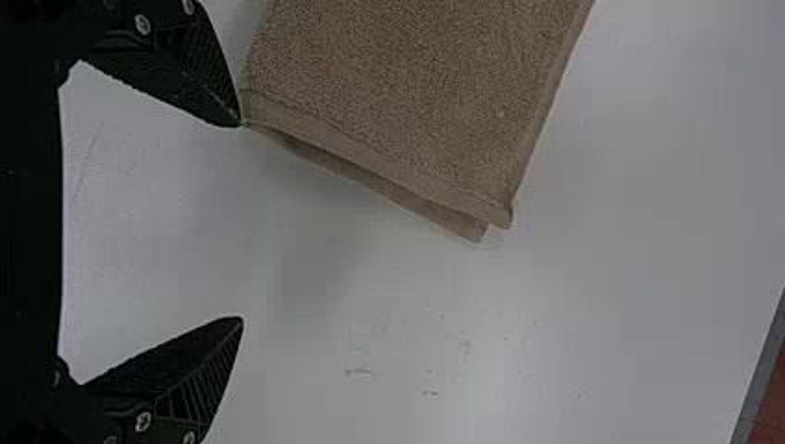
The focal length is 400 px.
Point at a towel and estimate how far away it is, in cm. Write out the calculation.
Location: (402, 87)
Edge pixels: (263, 21), (542, 124)
Size in the image = √((542 - 263)² + (124 - 21)²) = 297 px
True size ≈ 17.0 cm
Distance from the camera = focal length × true size / size in the image = 400 × 17.0 / 297 = 22.9 cm
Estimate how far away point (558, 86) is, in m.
0.25
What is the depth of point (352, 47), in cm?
21.2
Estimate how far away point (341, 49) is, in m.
0.21
